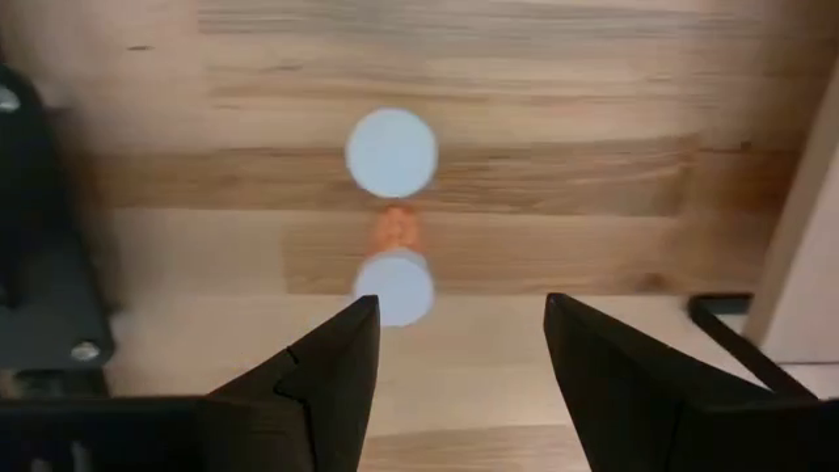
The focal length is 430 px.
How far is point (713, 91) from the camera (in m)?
0.184
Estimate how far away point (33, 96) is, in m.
0.149
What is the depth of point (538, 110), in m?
0.183
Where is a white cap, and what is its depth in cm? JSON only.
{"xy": [391, 144], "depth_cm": 12.4}
